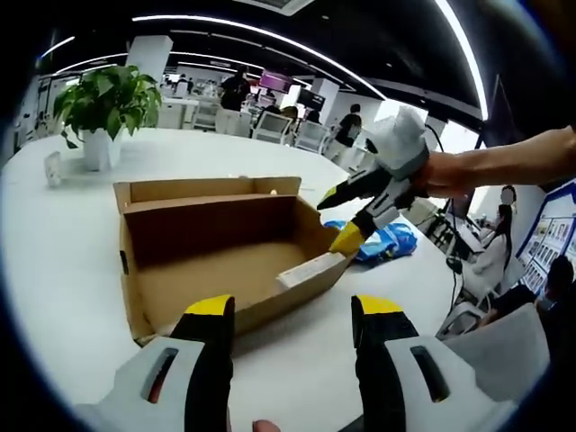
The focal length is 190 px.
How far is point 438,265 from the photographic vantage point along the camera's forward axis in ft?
1.651

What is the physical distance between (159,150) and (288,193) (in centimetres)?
52.9

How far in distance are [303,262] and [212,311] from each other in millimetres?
258

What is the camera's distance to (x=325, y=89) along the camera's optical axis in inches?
214.13

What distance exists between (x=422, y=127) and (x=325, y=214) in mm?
379

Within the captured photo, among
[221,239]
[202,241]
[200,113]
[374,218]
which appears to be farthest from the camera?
[200,113]

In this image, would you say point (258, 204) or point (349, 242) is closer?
point (349, 242)

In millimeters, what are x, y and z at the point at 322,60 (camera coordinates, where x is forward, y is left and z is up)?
(3917, -754, 4227)

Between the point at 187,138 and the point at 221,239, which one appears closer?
the point at 221,239

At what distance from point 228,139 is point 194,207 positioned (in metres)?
0.802

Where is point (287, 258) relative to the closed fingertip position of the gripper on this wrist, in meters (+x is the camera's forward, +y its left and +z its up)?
(0.203, 0.011, -0.027)

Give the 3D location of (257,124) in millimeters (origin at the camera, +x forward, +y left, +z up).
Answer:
(2470, 535, 1285)

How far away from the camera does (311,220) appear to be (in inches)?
12.91

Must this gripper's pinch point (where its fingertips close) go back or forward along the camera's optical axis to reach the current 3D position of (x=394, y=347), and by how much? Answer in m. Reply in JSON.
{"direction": "back", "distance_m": 0.070}

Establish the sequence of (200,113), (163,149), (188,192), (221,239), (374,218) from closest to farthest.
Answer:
(374,218)
(221,239)
(188,192)
(163,149)
(200,113)

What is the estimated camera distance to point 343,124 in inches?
128.03

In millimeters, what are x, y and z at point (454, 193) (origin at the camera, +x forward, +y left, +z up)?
(191, -220, 29)

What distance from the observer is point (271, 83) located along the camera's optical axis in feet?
8.973

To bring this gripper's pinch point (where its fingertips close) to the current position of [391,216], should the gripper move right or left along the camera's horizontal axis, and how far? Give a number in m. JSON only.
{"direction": "right", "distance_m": 0.120}

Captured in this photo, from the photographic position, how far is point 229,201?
0.258m

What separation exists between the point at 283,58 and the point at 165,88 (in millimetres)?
3594

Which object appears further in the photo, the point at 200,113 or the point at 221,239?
the point at 200,113

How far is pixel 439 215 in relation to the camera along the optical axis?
0.760 m

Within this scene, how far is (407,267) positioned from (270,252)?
0.367 metres

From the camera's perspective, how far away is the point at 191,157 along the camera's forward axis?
21.95 inches

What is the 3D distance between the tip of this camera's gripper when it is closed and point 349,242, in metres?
0.128

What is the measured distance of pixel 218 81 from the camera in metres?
4.666
